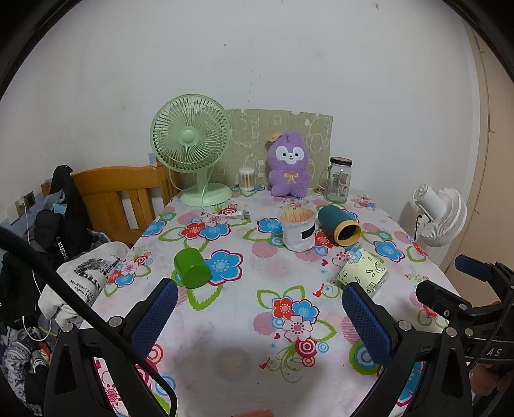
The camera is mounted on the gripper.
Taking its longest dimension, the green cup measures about 6.7cm.
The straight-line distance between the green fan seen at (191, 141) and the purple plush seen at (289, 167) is 31.0cm.
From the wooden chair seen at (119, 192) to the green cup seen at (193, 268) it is 68.6cm.
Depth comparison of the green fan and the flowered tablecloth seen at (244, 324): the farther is the green fan.
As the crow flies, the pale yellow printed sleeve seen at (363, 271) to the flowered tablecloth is 18.5cm.
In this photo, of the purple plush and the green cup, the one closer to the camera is the green cup.
